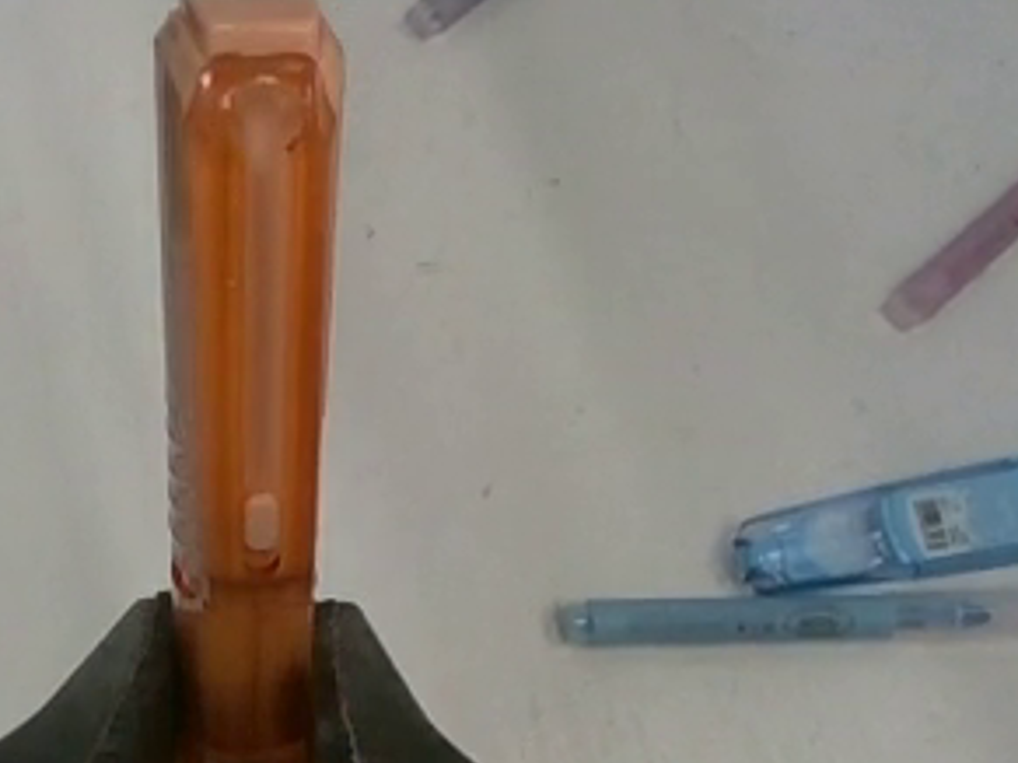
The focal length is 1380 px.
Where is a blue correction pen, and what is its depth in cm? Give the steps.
Location: (1002, 512)
Edges: (945, 475), (964, 571)
Span in the image = √((964 − 945)² + (571 − 475)²) = 98 px
Physical span ≈ 2.5 cm
Depth = focal length × physical span / span in the image = 1380 × 2.5 / 98 = 35.2 cm
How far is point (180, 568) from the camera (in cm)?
12.2
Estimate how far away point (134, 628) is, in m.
0.13
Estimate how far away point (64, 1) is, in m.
0.41
